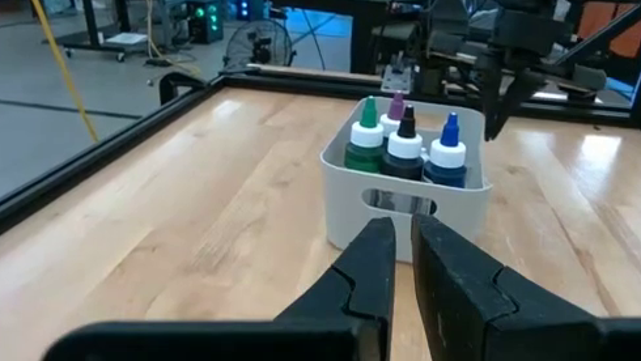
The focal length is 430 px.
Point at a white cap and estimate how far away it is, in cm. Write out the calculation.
Pixel: (445, 154)
Edges: (431, 152), (464, 157)
Size in pixels = sqrt((464 - 431)^2 + (157 - 152)^2) = 33 px
Physical size: about 2.6 cm
Depth = focal length * physical size / size in pixels = 430 * 2.6 / 33 = 33.9 cm
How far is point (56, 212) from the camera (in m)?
0.394
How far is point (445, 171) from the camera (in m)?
0.337
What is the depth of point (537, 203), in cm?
46.5
